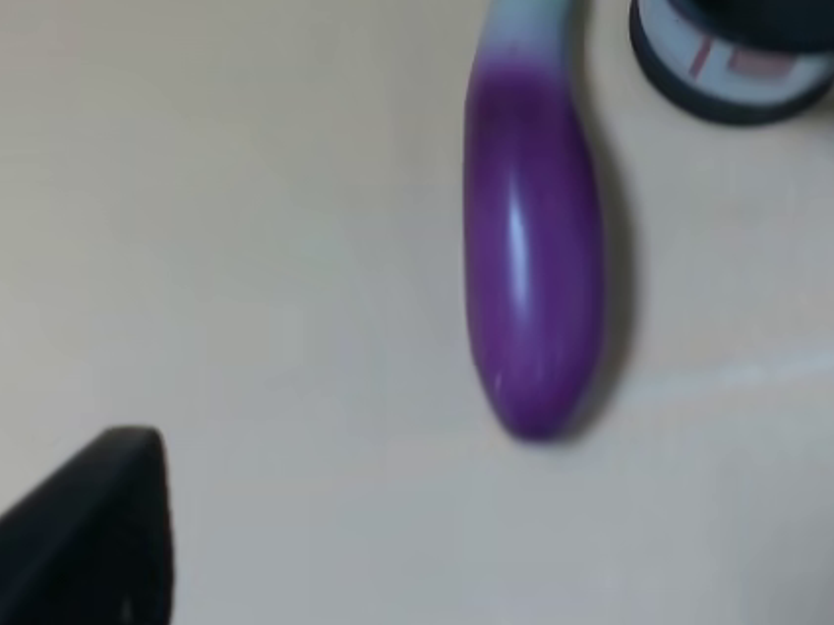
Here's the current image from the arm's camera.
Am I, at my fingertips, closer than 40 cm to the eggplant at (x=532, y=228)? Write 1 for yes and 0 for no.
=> 1
